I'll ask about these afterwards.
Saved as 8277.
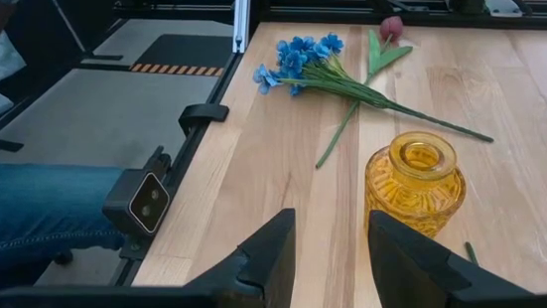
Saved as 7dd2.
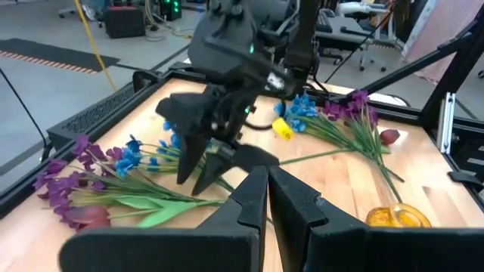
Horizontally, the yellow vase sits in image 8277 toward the right.
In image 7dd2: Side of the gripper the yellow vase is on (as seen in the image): right
